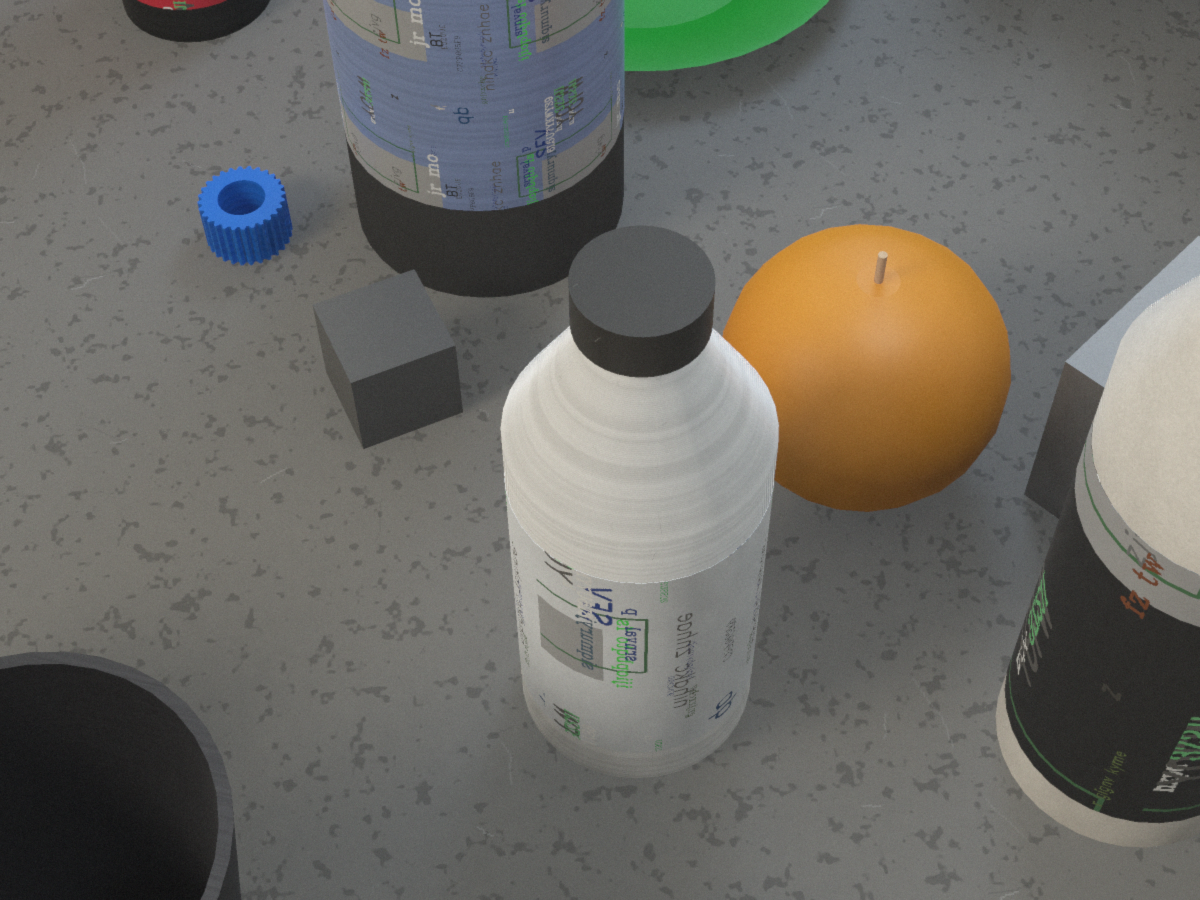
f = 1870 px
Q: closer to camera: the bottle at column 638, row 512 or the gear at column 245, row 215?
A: bottle
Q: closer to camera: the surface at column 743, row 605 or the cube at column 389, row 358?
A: surface at column 743, row 605
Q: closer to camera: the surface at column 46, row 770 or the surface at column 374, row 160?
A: surface at column 46, row 770
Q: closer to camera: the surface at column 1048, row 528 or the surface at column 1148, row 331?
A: surface at column 1148, row 331
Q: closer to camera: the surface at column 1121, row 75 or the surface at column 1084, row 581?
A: surface at column 1084, row 581
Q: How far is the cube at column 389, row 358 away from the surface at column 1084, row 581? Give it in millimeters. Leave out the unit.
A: 215
